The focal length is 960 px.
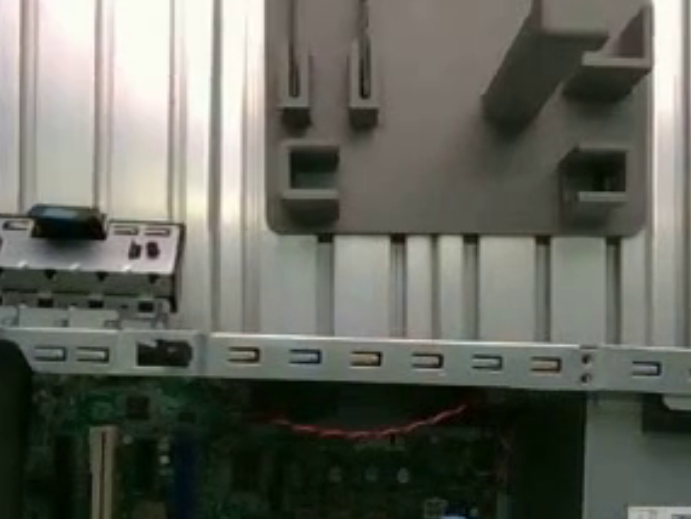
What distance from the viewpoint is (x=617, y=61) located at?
0.497m

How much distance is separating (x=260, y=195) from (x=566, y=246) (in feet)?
0.553

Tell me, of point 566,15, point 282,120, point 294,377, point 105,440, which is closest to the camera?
point 294,377

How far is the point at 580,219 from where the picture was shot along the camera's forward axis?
1.723 ft

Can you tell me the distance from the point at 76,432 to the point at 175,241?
0.151 m

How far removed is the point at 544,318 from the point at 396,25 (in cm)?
17.7

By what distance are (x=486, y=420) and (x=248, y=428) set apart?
0.124 meters

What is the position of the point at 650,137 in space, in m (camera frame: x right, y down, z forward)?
(0.170, -0.067, 0.538)

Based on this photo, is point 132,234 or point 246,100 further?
point 246,100

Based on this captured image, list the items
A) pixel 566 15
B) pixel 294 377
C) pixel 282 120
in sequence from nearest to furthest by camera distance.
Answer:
1. pixel 294 377
2. pixel 566 15
3. pixel 282 120

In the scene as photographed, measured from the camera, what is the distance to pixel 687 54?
21.48 inches

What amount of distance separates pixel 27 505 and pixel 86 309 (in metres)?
0.153

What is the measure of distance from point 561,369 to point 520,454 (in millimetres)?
147

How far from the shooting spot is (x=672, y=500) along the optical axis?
1.163 ft

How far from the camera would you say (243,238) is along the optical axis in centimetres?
52.8

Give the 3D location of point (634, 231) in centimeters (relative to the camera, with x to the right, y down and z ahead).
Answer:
(15.9, -1.5, 52.6)

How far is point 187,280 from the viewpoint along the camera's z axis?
523 mm

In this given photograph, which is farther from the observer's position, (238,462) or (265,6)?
(265,6)

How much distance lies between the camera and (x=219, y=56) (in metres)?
0.541

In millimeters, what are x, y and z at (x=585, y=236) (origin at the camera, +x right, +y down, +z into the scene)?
(132, -12, 528)

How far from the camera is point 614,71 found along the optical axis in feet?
1.651

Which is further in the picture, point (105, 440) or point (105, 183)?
point (105, 183)

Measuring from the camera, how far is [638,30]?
510 millimetres
